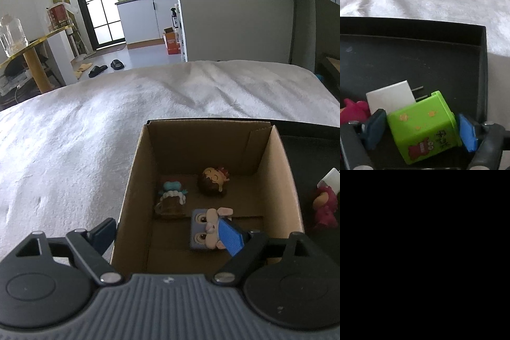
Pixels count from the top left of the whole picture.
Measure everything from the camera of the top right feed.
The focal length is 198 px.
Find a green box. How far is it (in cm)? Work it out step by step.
Position in the image: (422, 140)
Edge pixels: (393, 139), (454, 116)
Size in the image = √((454 − 393)² + (139 − 116)²) = 65 px
Physical size ≈ 4.4 cm
Distance from the camera = focal length × physical size / size in the image = 198 × 4.4 / 65 = 13.4 cm
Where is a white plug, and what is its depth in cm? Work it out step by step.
Position in the image: (390, 97)
Edge pixels: (369, 106), (412, 92)
Size in the image = √((412 − 369)² + (106 − 92)²) = 45 px
Physical size ≈ 4.5 cm
Distance from the camera = focal length × physical size / size in the image = 198 × 4.5 / 45 = 19.8 cm
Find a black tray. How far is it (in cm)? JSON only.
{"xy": [390, 56], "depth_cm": 26.4}
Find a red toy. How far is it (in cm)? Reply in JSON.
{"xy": [353, 111], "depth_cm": 17.4}
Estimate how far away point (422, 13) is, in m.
0.350
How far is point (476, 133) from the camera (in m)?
0.092
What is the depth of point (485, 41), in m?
0.223
